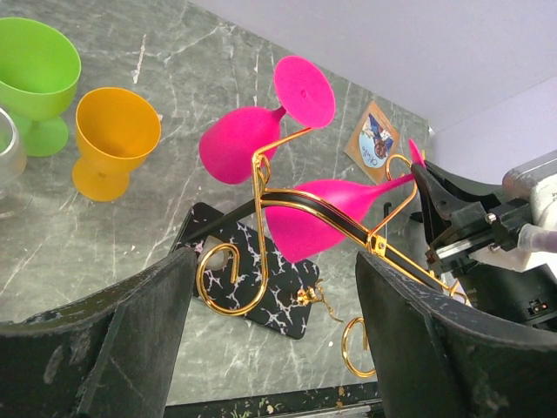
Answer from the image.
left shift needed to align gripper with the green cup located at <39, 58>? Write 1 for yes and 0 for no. 1
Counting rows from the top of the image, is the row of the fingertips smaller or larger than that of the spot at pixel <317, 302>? The row number is smaller for the fingertips.
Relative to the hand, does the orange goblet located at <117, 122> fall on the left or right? That's left.
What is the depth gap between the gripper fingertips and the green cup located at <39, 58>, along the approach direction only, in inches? 10.9 inches forward.
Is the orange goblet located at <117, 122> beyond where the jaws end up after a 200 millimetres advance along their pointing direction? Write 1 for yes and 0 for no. 1
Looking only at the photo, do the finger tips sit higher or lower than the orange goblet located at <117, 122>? In the photo, the finger tips appear lower than the orange goblet located at <117, 122>.
